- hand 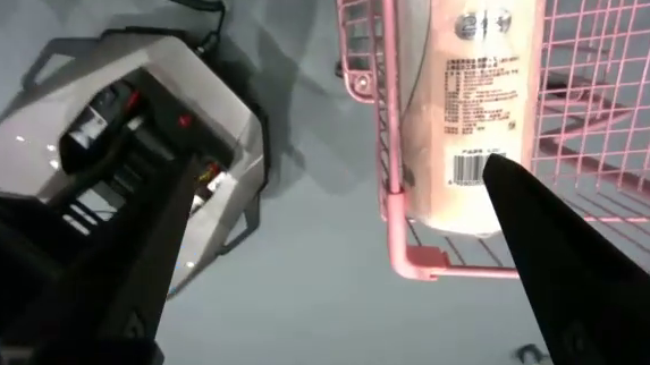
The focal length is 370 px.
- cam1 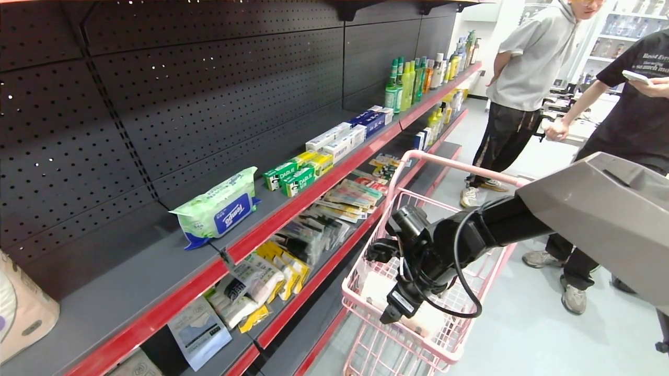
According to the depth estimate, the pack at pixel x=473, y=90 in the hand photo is 199 mm from the camera.
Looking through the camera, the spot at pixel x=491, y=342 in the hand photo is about 1285 mm away.
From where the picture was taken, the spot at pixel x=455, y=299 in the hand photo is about 1198 mm away.
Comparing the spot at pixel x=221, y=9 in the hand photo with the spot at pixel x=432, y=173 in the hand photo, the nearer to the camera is the spot at pixel x=432, y=173 in the hand photo.
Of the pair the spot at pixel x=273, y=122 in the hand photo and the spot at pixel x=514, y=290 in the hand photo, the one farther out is the spot at pixel x=514, y=290 in the hand photo.
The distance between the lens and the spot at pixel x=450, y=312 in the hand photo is 1222 mm.
